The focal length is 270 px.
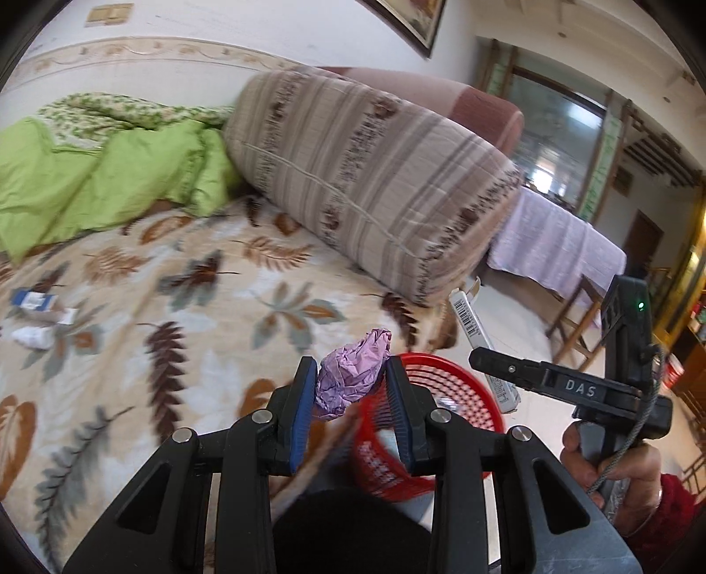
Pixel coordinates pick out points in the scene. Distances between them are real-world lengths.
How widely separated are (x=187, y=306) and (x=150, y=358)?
0.366 ft

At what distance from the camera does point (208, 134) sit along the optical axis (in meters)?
0.64

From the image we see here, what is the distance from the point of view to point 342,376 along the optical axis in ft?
0.36

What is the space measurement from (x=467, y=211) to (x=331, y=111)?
1.153 ft

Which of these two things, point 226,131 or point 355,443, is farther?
point 226,131

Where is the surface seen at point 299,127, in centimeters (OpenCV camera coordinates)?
(-11.9, -38.0, 52.9)

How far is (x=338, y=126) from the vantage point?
0.48 meters

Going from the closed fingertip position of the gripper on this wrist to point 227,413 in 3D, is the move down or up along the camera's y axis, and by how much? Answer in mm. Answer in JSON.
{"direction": "down", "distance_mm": 88}

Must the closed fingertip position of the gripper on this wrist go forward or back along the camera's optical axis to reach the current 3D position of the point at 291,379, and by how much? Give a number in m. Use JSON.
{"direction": "forward", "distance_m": 0.174}

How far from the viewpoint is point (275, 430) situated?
0.254ft

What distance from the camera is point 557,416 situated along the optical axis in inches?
35.40

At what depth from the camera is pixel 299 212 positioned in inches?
25.12

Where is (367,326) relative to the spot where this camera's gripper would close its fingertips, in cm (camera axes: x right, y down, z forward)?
(2.5, 1.6, 29.6)

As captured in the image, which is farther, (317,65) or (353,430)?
(317,65)

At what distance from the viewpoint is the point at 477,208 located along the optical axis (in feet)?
1.27

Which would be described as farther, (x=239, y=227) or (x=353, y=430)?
(x=239, y=227)

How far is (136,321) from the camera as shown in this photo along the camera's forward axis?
0.29m

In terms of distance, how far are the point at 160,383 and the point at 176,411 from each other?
4.2 centimetres

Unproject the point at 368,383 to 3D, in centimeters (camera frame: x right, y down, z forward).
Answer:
(0.7, 3.7, 11.0)

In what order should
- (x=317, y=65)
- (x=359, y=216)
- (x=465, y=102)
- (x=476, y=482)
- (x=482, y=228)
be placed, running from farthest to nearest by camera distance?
(x=317, y=65), (x=465, y=102), (x=359, y=216), (x=482, y=228), (x=476, y=482)

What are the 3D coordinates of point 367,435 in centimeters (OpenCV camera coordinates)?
(1.7, 15.0, 26.1)

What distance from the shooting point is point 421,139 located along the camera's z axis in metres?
0.41

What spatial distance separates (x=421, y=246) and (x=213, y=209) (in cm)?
52.1

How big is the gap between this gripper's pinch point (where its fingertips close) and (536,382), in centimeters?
12.5

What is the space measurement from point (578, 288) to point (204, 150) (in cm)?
198.2

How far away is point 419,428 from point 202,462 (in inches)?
2.68

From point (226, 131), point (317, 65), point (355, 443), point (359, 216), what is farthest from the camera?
point (317, 65)
